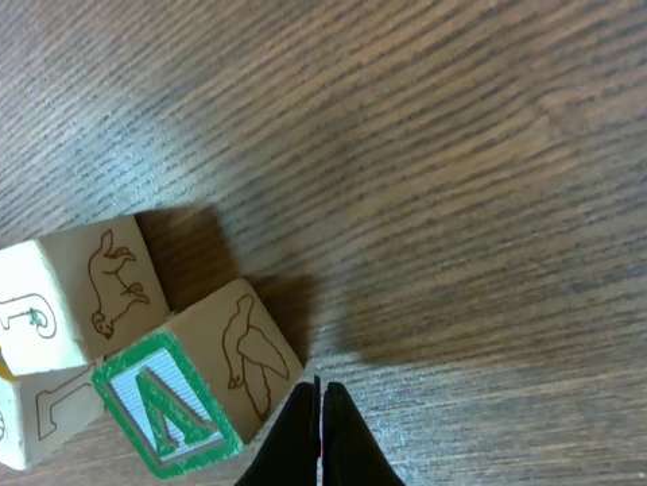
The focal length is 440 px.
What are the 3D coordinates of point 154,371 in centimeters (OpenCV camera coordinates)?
(-3.4, 2.6, 8.8)

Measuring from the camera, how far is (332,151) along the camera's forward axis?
0.311ft

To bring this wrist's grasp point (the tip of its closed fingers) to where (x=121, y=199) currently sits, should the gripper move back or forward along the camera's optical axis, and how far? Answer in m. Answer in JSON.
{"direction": "forward", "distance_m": 0.024}

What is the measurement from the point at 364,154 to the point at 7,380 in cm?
10.4

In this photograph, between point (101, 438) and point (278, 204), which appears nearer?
point (278, 204)

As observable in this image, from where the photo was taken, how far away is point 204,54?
99mm

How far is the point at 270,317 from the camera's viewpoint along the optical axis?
109mm

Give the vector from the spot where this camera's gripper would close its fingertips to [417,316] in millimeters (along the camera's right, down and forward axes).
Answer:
(22, -18, 3)

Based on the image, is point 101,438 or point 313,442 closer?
point 313,442

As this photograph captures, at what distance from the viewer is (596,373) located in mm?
87

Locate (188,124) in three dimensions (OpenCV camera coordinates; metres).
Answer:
(-0.033, -0.029, 0.105)

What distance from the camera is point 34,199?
5.16 inches

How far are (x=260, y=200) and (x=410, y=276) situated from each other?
0.04 m

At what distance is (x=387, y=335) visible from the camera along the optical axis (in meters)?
0.10

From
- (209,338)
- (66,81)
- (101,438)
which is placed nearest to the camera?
(209,338)

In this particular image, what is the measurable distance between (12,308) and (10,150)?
57 millimetres

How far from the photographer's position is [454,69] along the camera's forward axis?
8.2 cm

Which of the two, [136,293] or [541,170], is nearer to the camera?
[541,170]

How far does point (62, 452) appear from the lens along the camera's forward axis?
0.16 meters

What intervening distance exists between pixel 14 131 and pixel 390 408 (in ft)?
0.43

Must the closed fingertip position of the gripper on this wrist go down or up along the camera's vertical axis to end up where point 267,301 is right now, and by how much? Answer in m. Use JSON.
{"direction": "up", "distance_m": 0.020}

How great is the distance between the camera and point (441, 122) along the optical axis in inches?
3.37

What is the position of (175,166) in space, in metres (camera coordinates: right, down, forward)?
(-0.037, -0.019, 0.110)

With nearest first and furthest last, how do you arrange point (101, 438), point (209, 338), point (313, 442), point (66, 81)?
point (313, 442) → point (209, 338) → point (66, 81) → point (101, 438)

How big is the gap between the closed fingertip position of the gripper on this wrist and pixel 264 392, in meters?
0.01
